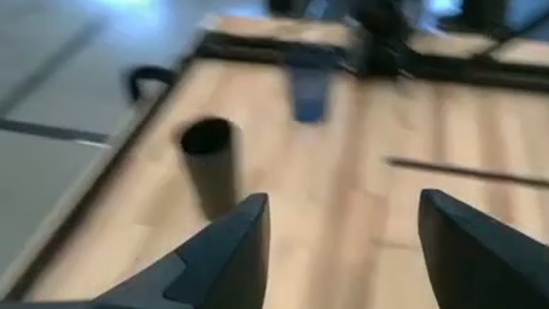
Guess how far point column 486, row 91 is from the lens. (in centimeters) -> I'd say 82.4 centimeters.
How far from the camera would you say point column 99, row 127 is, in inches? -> Point column 99, row 127 sits about 81.8 inches away.
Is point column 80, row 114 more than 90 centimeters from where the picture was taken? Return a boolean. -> true
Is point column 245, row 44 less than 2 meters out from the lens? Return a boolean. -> true
